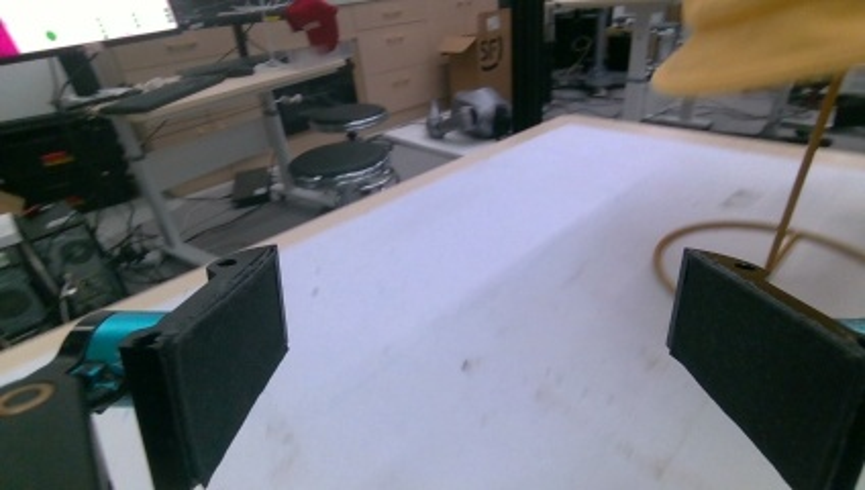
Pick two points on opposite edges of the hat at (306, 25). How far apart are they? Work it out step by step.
Real size ≈ 17.4 cm
Edge pixels: (290, 25), (337, 25)
Apparent size = 337 − 290 = 47 px
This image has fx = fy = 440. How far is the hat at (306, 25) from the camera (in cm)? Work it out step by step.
Depth = focal length × real size / apparent size = 440 × 17.4 / 47 = 162.9 cm
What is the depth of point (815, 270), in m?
0.34
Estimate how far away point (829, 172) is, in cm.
47.8
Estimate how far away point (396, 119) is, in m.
3.06
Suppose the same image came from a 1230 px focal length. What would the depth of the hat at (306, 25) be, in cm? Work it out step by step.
Depth = focal length × real size / apparent size = 1230 × 17.4 / 47 = 455.4 cm
